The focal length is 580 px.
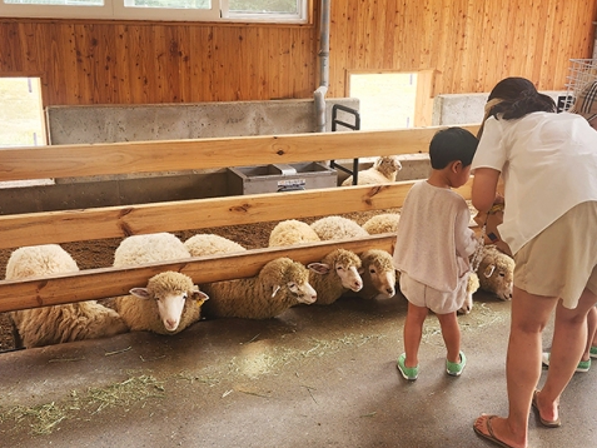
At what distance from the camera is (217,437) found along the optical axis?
267 cm

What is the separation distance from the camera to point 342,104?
28.4ft

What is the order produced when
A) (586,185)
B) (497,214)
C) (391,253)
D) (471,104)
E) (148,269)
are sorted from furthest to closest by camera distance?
(471,104) → (391,253) → (148,269) → (497,214) → (586,185)

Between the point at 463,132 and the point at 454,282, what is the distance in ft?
2.32

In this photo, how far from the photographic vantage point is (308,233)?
4.57 metres

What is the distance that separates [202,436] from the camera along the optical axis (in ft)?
8.78

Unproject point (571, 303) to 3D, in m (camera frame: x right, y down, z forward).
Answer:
(1.02, 0.30, 2.25)

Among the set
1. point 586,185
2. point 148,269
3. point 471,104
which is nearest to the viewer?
point 586,185

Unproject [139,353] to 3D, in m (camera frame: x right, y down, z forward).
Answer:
(-0.94, 0.76, 3.39)

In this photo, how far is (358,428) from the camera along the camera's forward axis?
2.77 meters

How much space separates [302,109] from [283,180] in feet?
6.45

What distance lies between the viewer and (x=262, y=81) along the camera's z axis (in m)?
8.14

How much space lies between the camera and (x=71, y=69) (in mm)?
7085

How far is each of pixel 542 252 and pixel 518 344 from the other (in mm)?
444

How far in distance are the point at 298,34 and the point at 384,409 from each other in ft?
20.9

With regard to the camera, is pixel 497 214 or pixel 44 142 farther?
pixel 44 142

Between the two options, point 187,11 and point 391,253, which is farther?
point 187,11

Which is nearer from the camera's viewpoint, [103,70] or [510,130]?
[510,130]

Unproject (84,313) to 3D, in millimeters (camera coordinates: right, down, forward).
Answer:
(-1364, 570, 3650)

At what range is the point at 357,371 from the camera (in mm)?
3287

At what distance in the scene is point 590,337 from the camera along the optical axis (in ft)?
11.0

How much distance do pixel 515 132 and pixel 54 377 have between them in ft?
8.52

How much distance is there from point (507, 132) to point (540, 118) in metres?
0.13
